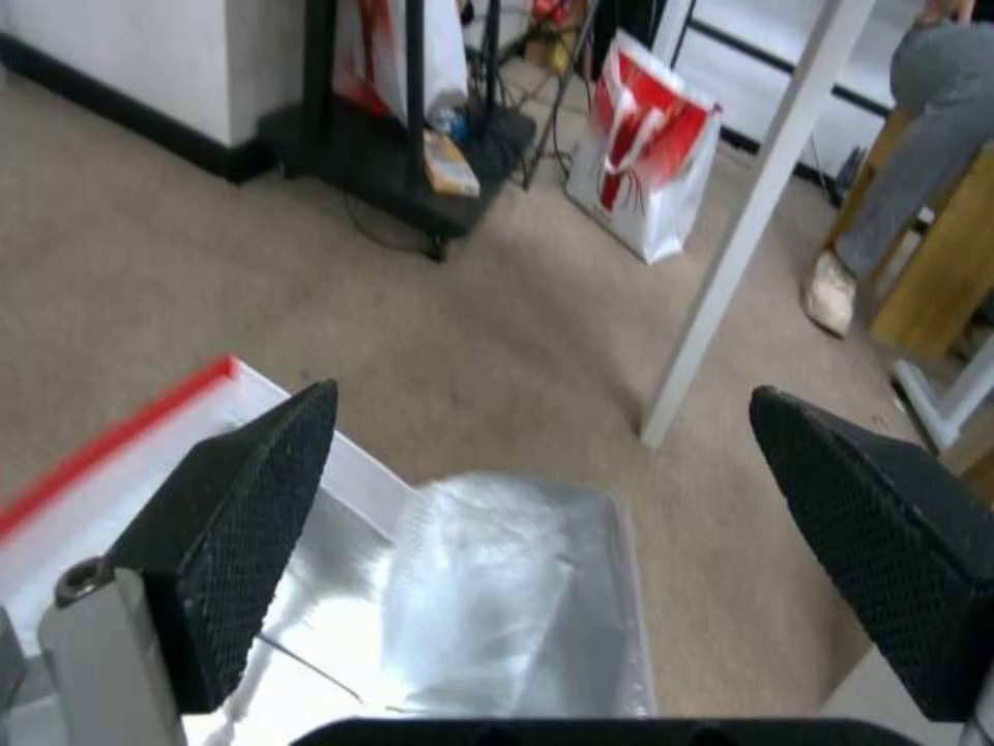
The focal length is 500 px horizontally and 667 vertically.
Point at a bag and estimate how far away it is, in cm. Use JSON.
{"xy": [643, 156], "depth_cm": 114.0}
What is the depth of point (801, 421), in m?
0.103
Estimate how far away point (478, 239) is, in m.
1.036
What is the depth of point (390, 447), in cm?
62.8
